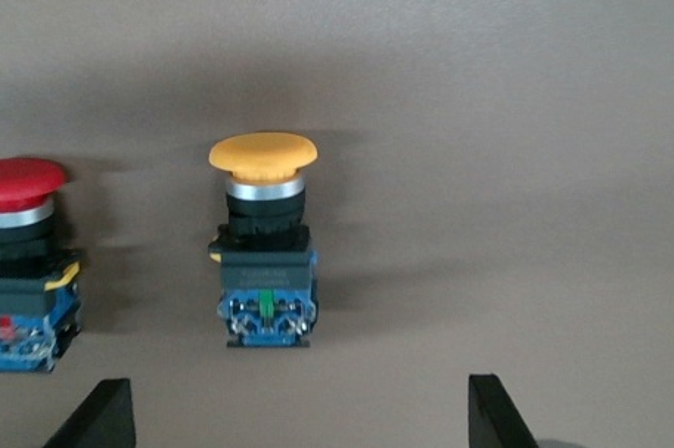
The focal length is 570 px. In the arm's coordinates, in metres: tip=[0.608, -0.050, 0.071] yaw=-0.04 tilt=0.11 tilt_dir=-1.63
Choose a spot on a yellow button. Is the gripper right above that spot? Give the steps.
Yellow button: pixel (266, 243)
Going straight down, the gripper lands at: (308, 308)
Offset right in the picture ~ -0.015 m
Offset up in the picture ~ 0.024 m
Picture right, in the arm's axes = (cos(yaw), sin(yaw)) = (cos(-0.04), sin(-0.04)) = (0.999, -0.040)
Picture up, in the arm's axes = (-sin(yaw), cos(yaw)) = (0.040, 0.999)
Move = offset right * picture right + offset up * picture up = -0.015 * (0.999, -0.040) + 0.024 * (0.040, 0.999) = (-0.014, 0.025) m
Target = tip + move = (0.608, -0.050) + (-0.014, 0.025) = (0.594, -0.025) m
Length of the move = sqrt((-0.014)**2 + 0.025**2) = 0.029 m
Lined up (within 0.02 m)? 0.029 >= 0.02, so no
